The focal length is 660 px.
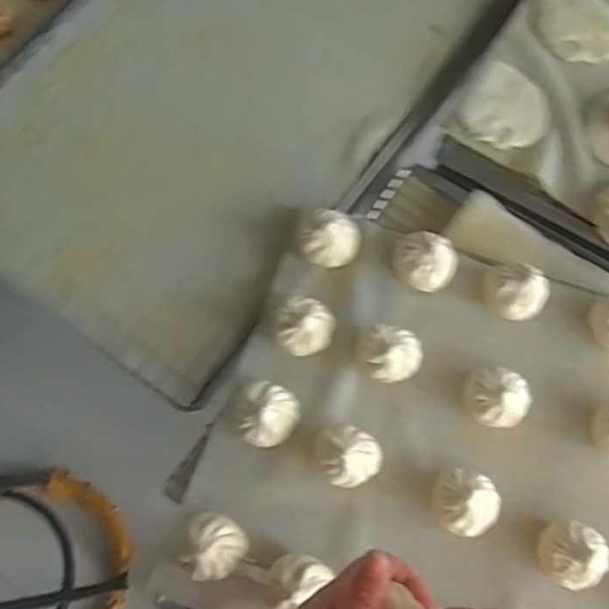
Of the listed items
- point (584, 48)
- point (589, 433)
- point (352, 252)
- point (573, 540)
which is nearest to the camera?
point (573, 540)

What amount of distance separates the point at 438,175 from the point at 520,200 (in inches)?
3.47

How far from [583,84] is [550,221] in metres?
0.16

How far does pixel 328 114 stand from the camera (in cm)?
71.8

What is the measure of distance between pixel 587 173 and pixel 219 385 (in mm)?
423

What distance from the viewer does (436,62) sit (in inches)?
28.45

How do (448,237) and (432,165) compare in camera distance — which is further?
(432,165)

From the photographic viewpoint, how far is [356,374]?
0.60 meters

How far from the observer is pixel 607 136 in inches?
26.16

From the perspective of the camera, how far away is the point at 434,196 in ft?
2.20

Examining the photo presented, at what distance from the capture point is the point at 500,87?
690mm

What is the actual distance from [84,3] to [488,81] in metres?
0.45

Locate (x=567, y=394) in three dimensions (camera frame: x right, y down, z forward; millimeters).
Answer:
(242, 82, 575)

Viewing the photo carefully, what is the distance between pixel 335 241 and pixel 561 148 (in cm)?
26.3

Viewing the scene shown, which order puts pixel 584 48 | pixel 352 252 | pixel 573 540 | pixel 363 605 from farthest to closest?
pixel 584 48 → pixel 352 252 → pixel 573 540 → pixel 363 605

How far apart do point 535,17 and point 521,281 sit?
1.050 feet

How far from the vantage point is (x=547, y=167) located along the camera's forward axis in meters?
0.66

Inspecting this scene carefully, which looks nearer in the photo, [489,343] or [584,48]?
[489,343]

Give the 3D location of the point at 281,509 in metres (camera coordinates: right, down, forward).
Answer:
(-0.018, 0.181, 0.573)

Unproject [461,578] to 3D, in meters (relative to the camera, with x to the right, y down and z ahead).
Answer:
(0.136, 0.235, 0.540)

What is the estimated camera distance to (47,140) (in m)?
0.72

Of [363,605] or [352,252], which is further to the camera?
[352,252]

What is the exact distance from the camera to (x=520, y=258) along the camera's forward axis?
2.064 ft
